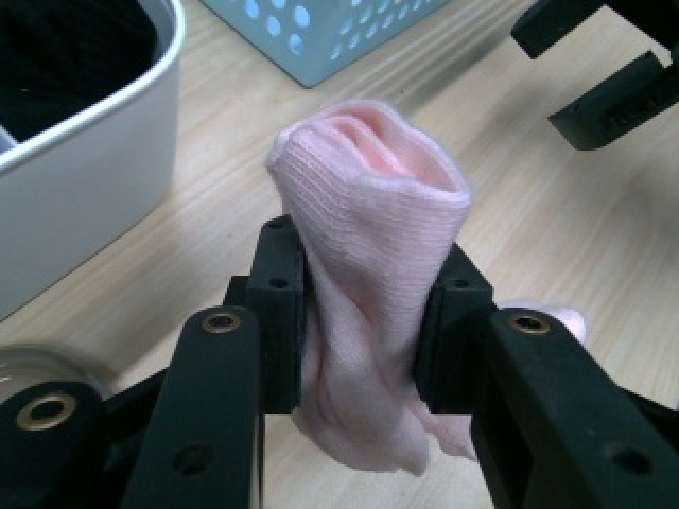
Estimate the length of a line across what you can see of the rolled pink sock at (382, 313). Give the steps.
Real size ~ 7.5 cm
Edges: (360, 101), (399, 470)
Size in pixels = sqrt((399 - 360)**2 + (470 - 101)**2) = 371 px
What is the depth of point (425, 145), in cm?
8.6
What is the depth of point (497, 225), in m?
0.233
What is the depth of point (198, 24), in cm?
24.6
